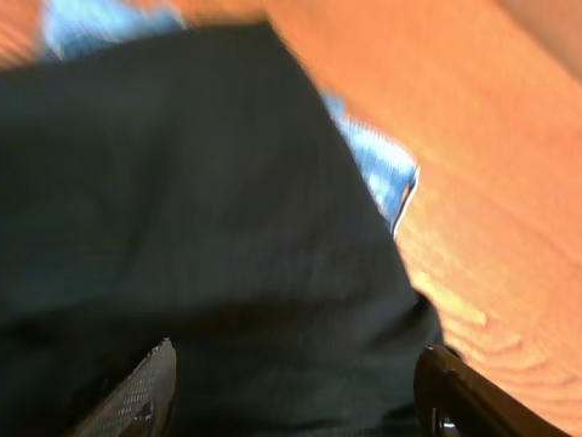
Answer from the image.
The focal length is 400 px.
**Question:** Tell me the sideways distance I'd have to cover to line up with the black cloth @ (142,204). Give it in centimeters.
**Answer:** That's 8.4 cm to the left.

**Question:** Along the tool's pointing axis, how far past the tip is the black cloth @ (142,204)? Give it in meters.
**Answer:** 0.123 m forward.

